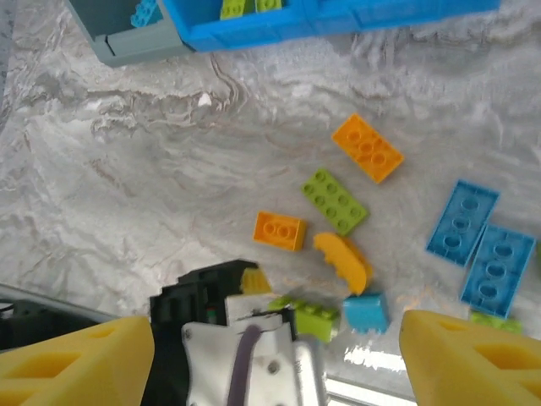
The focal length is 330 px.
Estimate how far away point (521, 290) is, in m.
0.252
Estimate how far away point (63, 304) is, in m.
0.504
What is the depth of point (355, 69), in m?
0.333
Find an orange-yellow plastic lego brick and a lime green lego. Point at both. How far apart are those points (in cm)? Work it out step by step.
Orange-yellow plastic lego brick: at (378, 158), depth ≈ 29.3 cm
Lime green lego: at (333, 200), depth ≈ 30.9 cm
Gap across the image ≈ 5.3 cm
Depth gap = 30.9 - 29.3 = 1.6 cm
Total distance = √(gap across the image² + depth gap²) = √(5.3² + 1.6²) = 5.5 cm
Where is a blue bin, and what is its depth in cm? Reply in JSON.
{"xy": [196, 19], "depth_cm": 37.6}
